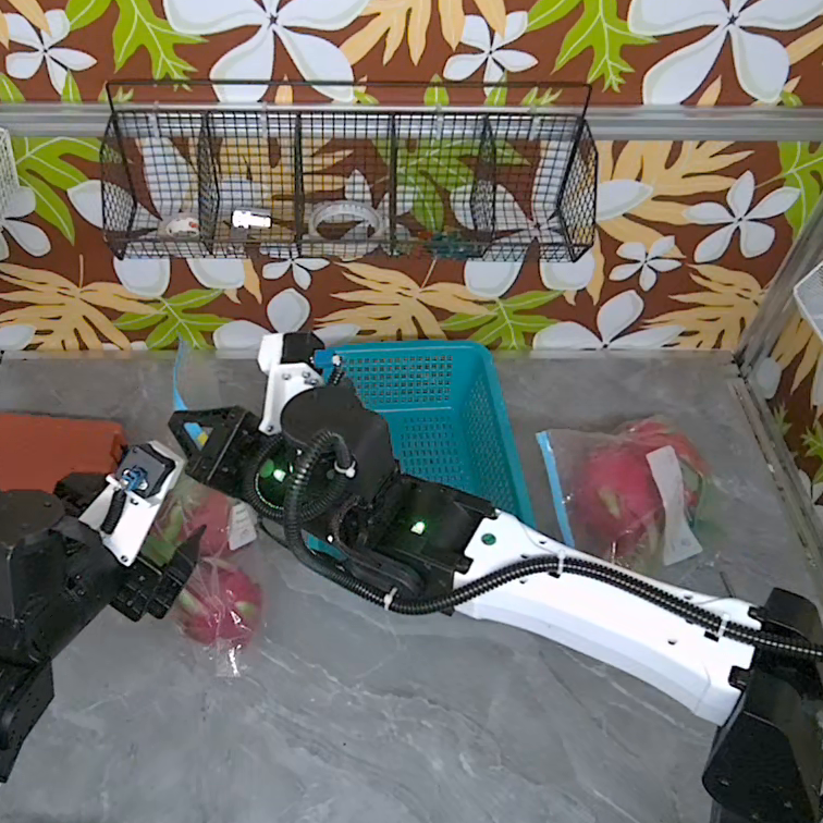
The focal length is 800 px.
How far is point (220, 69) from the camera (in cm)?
91.0
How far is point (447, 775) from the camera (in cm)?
84.6
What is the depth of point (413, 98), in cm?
94.1
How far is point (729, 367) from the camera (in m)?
1.24
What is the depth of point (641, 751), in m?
0.86
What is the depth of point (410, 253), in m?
0.96
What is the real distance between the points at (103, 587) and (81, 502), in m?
0.07
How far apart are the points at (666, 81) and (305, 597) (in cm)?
73.8
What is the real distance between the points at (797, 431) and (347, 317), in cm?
67.4
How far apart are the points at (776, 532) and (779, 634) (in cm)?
65.3
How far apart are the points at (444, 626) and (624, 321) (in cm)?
57.4
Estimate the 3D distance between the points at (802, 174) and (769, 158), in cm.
6.1
